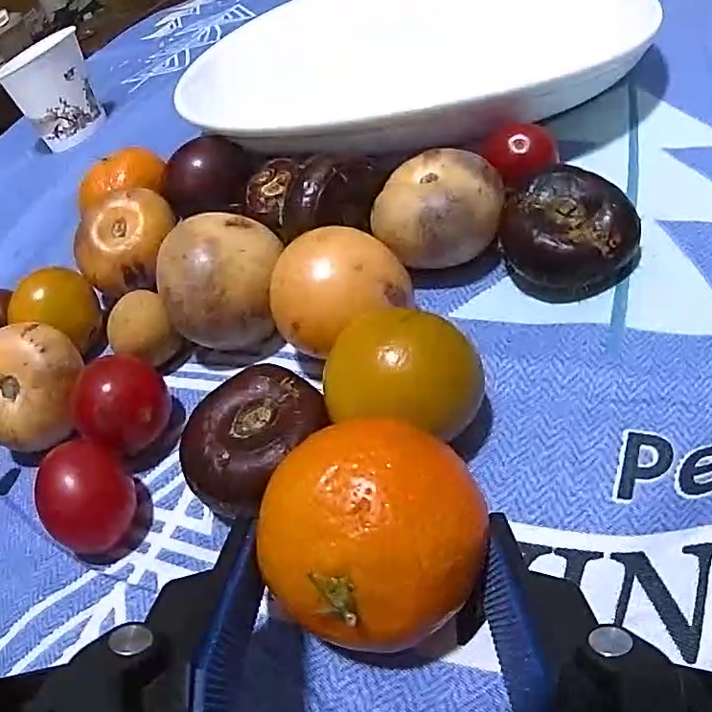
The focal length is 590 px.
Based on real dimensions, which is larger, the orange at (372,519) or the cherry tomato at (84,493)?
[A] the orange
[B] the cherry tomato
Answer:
A
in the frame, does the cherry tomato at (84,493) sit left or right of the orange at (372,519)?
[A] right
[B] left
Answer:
B
